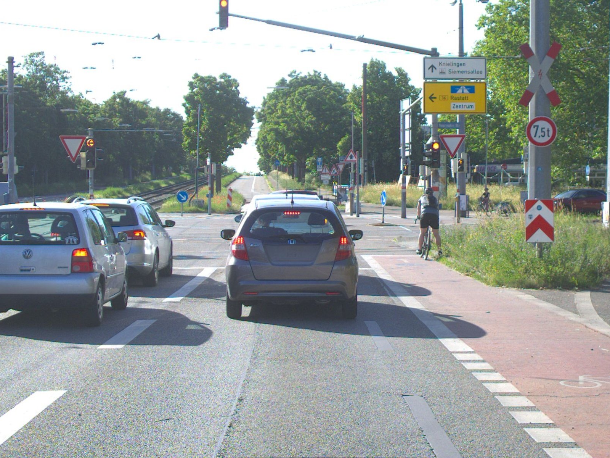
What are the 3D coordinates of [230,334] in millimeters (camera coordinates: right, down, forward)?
(-831, 1172, 14640)

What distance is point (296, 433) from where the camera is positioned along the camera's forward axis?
27.9 feet

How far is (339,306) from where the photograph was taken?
16632 mm

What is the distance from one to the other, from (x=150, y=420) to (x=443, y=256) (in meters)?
23.5

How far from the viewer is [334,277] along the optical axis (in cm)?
1612

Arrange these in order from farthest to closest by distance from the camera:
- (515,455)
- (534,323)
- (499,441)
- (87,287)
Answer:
(534,323)
(87,287)
(499,441)
(515,455)

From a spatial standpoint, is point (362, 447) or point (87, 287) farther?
point (87, 287)

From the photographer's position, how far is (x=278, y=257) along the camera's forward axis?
16131 millimetres

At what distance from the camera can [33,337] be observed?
14.2 metres

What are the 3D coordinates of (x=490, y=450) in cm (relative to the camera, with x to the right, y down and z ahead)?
(116, 137, 816)

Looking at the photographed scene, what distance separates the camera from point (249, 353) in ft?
42.3

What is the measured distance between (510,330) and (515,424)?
6482mm

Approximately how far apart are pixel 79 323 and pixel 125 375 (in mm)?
4635

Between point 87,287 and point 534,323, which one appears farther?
point 534,323

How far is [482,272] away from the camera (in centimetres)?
2573

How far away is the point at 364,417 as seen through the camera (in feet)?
30.5

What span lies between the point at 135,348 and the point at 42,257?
247 centimetres

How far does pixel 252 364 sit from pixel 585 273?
12075 mm

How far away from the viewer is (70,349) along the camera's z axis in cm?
1315

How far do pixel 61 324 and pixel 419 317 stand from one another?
4.63 m

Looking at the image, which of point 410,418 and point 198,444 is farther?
point 410,418

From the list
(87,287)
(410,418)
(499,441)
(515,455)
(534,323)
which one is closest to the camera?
(515,455)

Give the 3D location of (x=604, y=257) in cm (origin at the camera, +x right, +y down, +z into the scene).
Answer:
(577, 53, 2509)
